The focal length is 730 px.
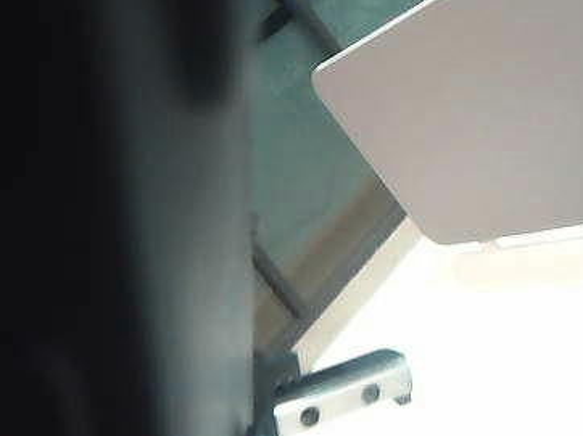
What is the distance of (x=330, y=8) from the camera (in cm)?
345.0

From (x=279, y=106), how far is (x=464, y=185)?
99.11 inches

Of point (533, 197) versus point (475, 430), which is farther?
point (533, 197)

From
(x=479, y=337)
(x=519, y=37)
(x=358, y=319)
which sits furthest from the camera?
(x=358, y=319)

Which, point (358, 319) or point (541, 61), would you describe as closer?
point (541, 61)

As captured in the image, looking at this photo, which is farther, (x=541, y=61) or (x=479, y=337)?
(x=479, y=337)

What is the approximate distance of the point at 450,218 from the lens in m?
1.006

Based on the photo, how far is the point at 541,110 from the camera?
2.576 feet

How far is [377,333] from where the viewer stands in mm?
1053

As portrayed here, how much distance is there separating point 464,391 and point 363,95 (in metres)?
0.382

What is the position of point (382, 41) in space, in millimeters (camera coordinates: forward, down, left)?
(854, -209, -108)

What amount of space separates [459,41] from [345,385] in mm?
628

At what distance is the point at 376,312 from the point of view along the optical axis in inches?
43.85

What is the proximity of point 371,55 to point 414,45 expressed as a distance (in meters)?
0.068

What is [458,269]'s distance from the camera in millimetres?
1058

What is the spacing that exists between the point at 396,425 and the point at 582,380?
0.217 m

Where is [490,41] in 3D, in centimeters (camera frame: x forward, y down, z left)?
(76.2, -18.6, -20.9)

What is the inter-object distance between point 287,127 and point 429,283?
7.901 ft

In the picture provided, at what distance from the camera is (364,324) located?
110.8 cm

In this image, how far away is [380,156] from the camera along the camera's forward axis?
1.004 m

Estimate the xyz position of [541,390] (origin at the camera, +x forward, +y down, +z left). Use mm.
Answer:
(725, 164, -240)

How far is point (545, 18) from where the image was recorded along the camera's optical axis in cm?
70.5

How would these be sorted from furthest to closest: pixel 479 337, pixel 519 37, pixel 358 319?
pixel 358 319 → pixel 479 337 → pixel 519 37
